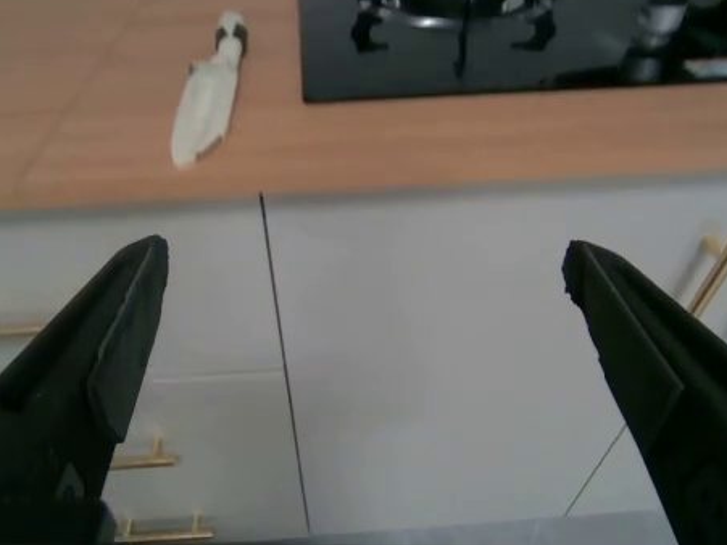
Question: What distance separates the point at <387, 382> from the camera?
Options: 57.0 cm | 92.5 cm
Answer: 57.0 cm

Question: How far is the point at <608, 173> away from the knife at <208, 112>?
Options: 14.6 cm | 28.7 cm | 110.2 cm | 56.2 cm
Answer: 28.7 cm

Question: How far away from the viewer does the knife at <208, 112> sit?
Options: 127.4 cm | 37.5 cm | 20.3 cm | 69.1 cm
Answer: 37.5 cm

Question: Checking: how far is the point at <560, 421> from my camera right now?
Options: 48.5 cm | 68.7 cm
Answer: 68.7 cm

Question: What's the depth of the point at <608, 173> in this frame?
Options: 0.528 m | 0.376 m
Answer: 0.376 m

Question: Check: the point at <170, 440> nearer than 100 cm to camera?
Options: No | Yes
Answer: Yes

